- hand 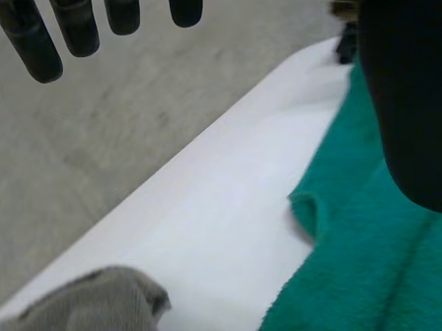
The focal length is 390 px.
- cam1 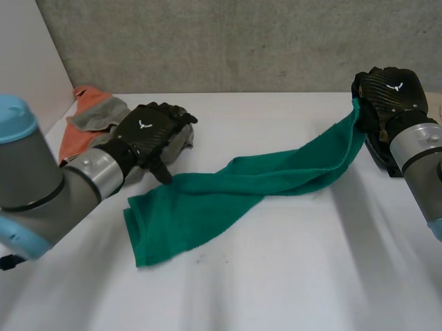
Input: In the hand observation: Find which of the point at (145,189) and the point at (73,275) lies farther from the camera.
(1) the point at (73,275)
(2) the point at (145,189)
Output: (2)
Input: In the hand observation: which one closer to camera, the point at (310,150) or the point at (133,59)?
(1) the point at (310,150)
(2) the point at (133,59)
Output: (1)
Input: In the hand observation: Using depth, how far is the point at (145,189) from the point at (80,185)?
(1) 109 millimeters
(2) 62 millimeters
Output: (1)
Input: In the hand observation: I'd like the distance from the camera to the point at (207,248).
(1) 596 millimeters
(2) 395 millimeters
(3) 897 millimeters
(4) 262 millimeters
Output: (2)
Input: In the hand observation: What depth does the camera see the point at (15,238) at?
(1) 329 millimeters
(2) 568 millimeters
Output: (2)
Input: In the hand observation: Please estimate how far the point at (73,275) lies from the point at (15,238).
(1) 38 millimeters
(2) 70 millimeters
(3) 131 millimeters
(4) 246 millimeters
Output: (3)
